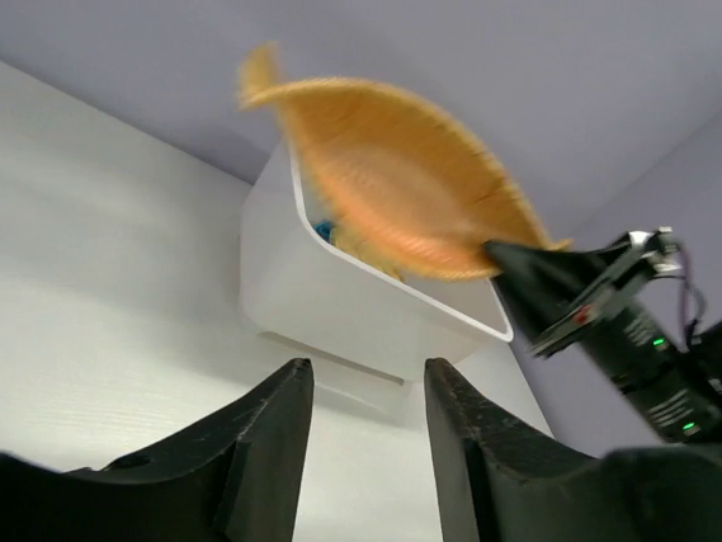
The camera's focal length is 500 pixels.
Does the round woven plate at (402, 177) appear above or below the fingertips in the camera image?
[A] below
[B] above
B
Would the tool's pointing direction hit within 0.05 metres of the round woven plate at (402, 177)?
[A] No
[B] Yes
A
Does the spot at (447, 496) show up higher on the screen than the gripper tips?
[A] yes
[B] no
B
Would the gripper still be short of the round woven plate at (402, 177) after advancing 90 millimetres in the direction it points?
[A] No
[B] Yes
B
